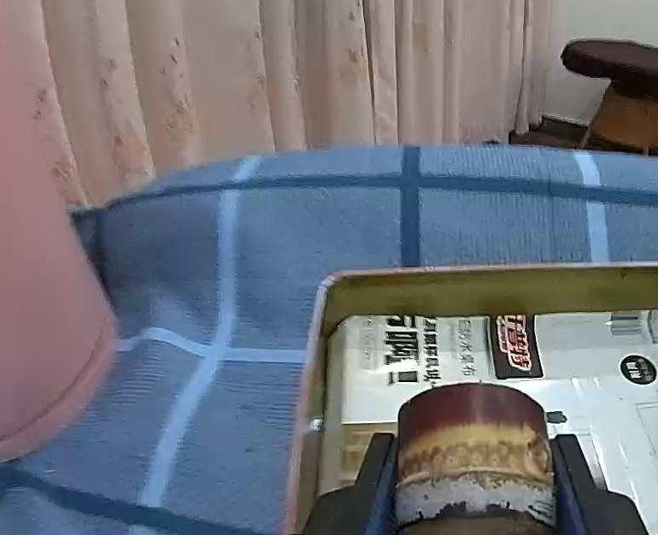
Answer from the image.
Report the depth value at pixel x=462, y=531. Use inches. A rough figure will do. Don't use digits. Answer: Three inches
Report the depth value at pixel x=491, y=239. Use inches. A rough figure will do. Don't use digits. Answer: Eleven inches
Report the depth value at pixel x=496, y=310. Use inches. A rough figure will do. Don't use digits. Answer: Ten inches
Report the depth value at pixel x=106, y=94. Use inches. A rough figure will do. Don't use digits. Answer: Thirty-three inches
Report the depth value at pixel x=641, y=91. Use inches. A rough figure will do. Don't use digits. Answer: Sixty-four inches
